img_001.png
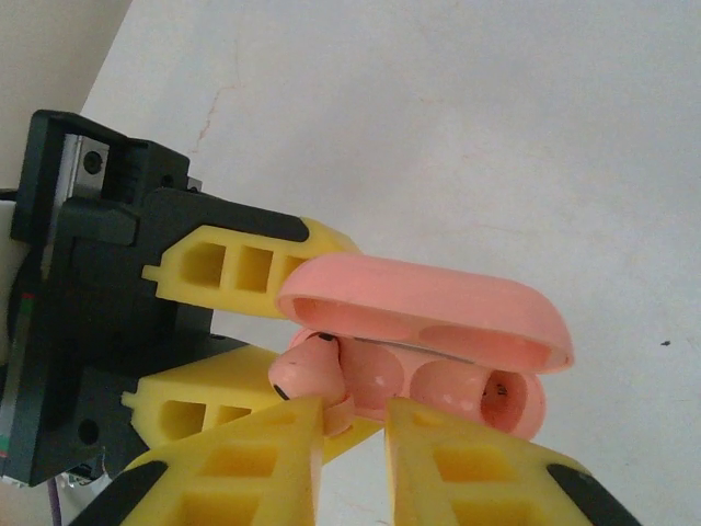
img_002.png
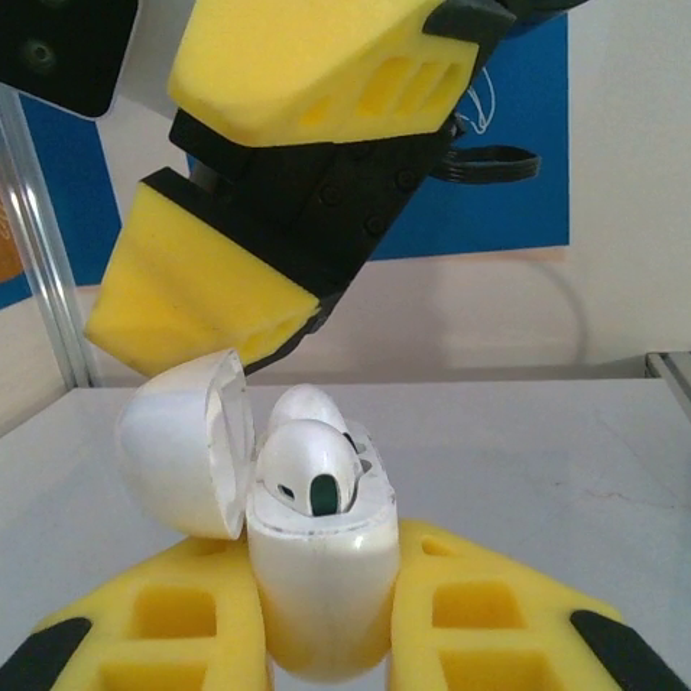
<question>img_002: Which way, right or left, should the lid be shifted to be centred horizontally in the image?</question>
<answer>right</answer>
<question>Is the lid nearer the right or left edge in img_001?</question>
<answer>right</answer>
